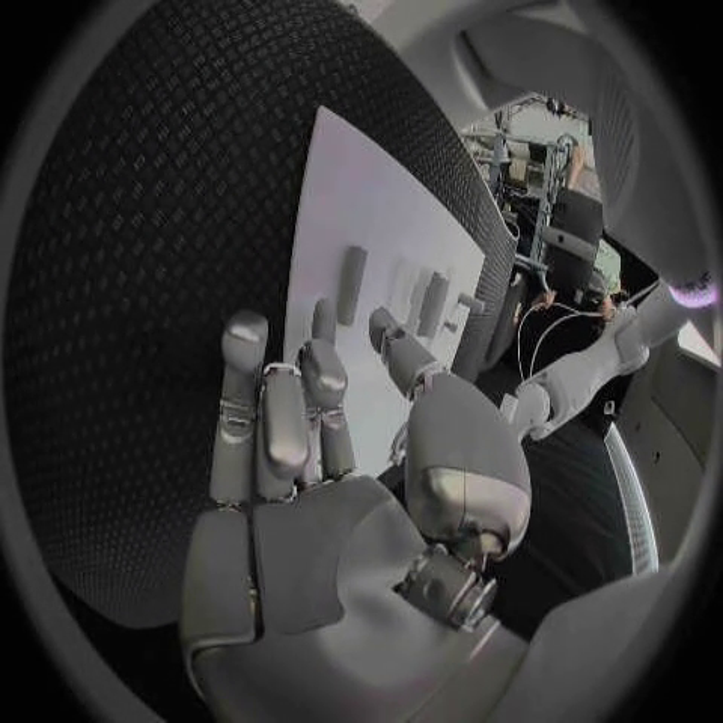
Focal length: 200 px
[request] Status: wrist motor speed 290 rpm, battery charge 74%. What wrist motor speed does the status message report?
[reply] The reported wrist motor speed is 290 rpm.
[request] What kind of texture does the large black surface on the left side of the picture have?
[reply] A woven, grid-like texture
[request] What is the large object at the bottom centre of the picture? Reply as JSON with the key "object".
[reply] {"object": "robotic hand"}
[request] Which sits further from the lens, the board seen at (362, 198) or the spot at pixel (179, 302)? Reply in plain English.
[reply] Of the two, the spot at pixel (179, 302) and the board seen at (362, 198), the farther is the board seen at (362, 198).
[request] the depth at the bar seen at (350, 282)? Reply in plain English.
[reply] From where the picture was taken, the bar seen at (350, 282) is about 144 mm away.
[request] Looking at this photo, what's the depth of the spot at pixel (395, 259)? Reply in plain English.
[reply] The image puts the spot at pixel (395, 259) at a depth of 181 mm.
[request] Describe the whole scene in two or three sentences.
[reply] A grey robotic hand reaches toward a pale board with several upright pieces on it, resting on a dark textured surface. Another robot arm is visible on the right, with cables and a cluttered work area in the background. The view is a round, fisheye-style image with dark corners.
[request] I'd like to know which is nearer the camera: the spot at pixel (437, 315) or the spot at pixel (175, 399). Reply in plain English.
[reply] Between the spot at pixel (437, 315) and the spot at pixel (175, 399), the lens is nearest to the spot at pixel (175, 399).
